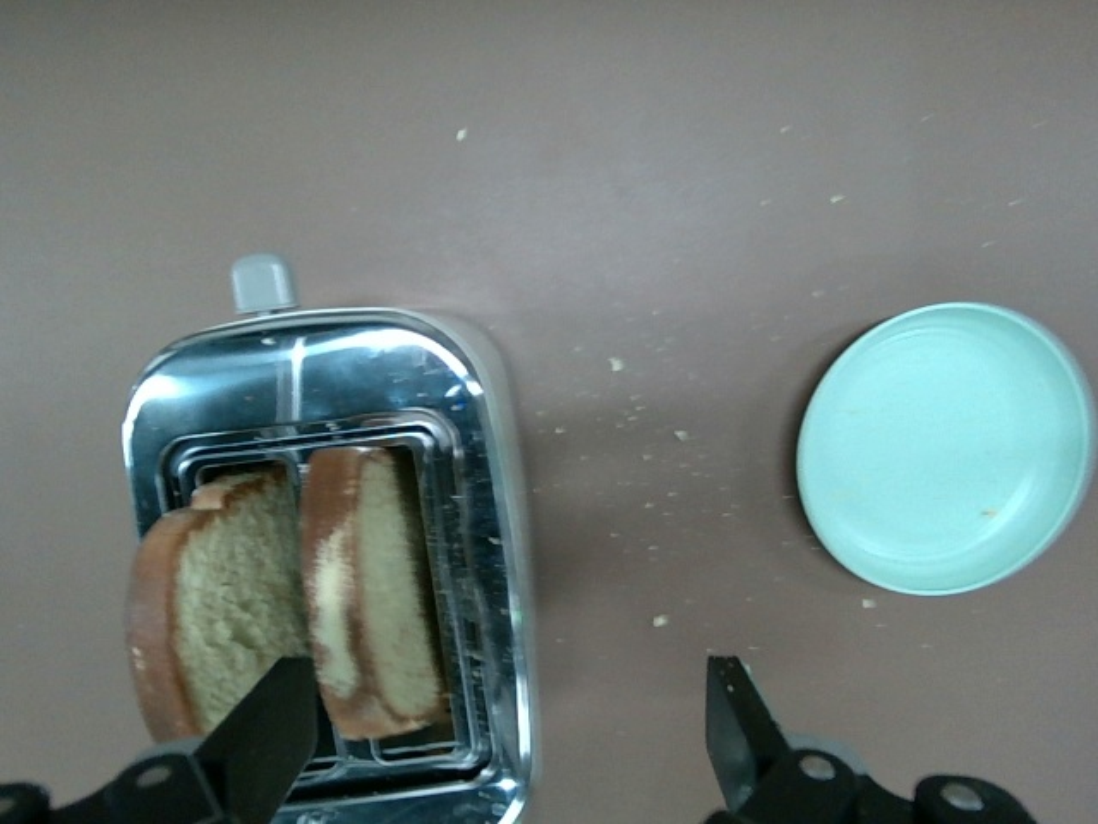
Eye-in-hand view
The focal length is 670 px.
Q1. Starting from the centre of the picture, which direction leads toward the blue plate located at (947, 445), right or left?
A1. right

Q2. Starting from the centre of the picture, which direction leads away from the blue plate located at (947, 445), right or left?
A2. left

